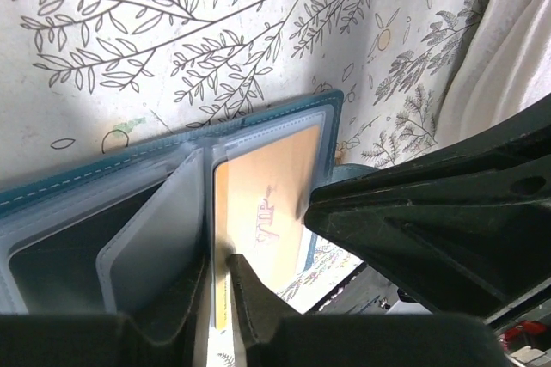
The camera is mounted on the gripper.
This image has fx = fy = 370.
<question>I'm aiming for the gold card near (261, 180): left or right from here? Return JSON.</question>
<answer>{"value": "right"}</answer>
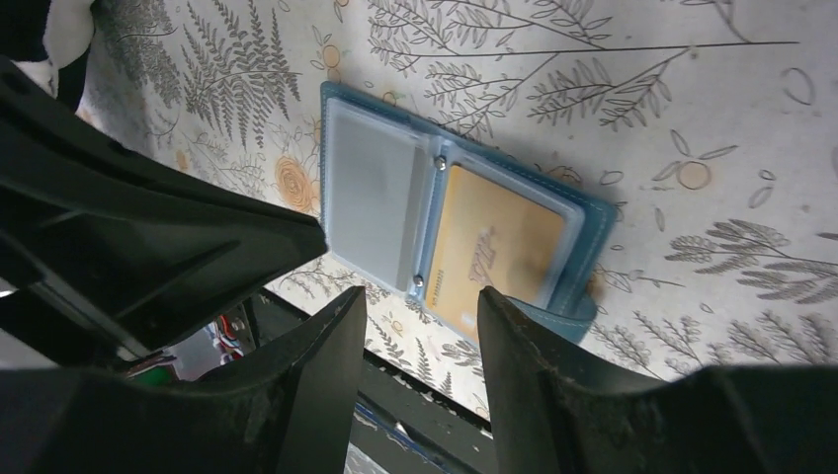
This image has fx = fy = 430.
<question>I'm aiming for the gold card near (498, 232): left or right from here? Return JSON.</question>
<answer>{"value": "right"}</answer>
